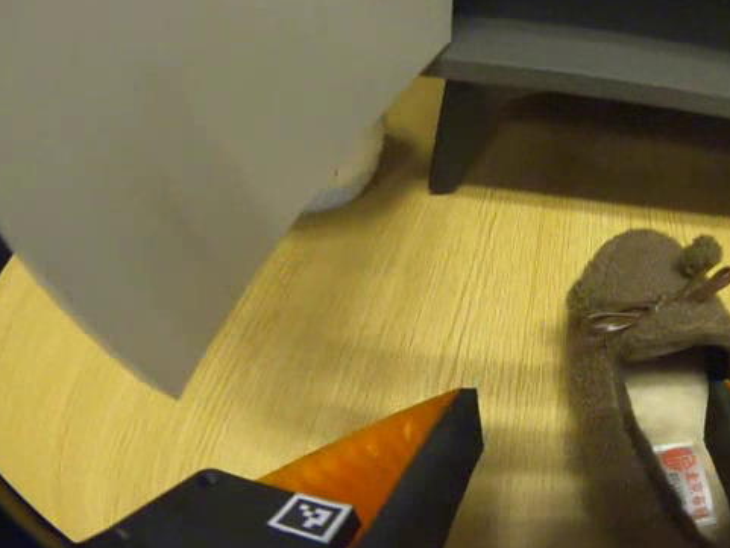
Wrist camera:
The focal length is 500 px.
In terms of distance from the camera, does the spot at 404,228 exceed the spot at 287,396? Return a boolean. true
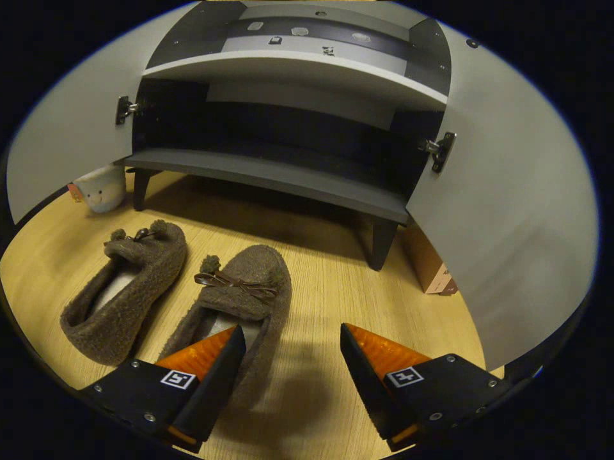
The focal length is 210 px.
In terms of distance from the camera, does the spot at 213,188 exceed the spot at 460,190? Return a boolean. true
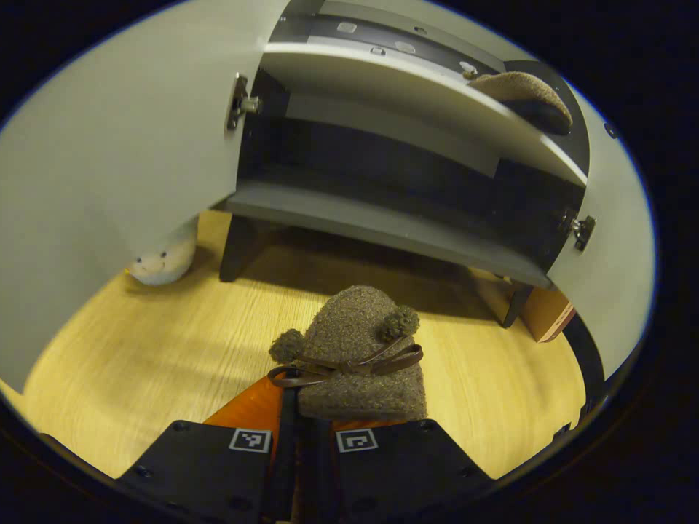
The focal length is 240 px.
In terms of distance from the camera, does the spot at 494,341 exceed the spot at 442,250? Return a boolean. true
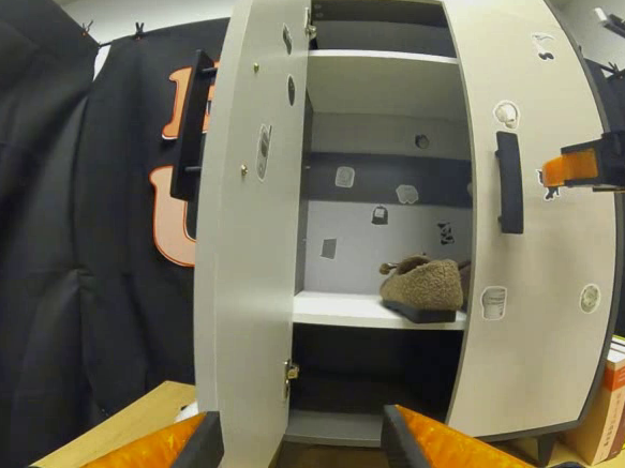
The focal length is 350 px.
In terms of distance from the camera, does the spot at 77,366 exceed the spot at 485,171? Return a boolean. true
